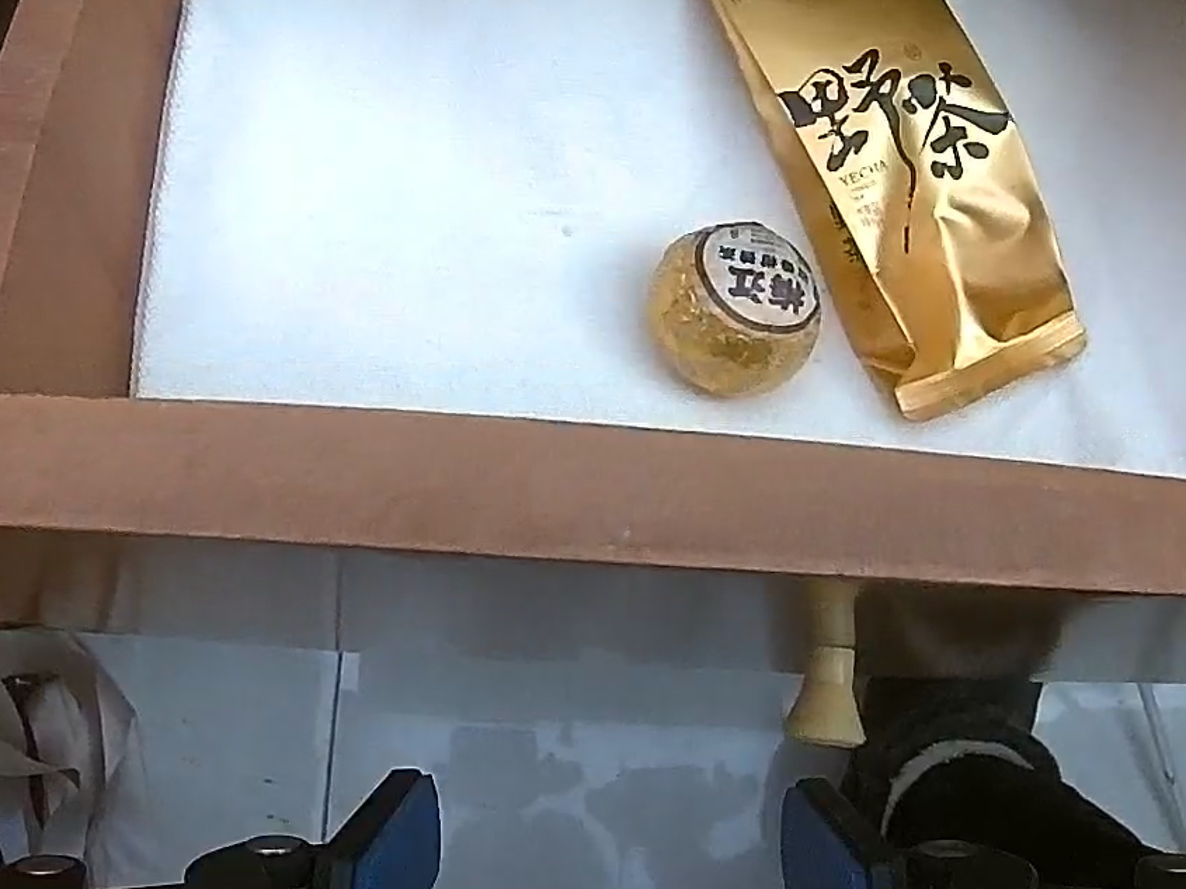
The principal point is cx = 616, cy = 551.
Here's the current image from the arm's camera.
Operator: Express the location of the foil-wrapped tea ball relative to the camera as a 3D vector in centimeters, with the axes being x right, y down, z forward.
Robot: (2.5, -5.1, 21.1)
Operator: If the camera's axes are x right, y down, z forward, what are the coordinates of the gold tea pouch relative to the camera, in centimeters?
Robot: (6.6, -9.2, 22.1)
